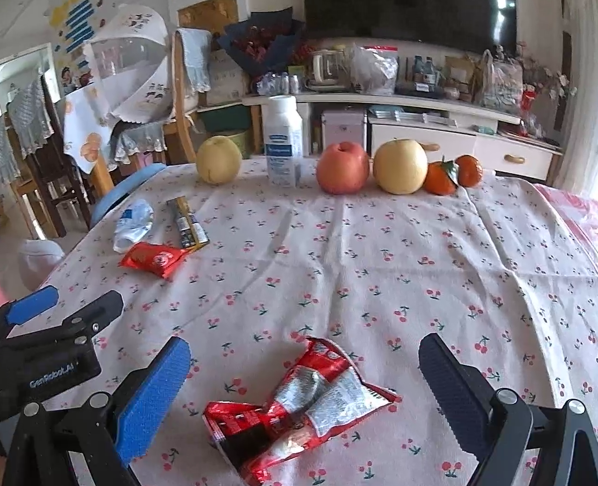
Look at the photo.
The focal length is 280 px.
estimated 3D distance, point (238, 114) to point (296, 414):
1564 mm
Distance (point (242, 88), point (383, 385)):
1612 mm
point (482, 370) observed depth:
168 mm
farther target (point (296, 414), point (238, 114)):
point (238, 114)
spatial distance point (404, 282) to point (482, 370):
112 mm
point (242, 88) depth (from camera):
1405 mm
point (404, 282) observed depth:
254 mm
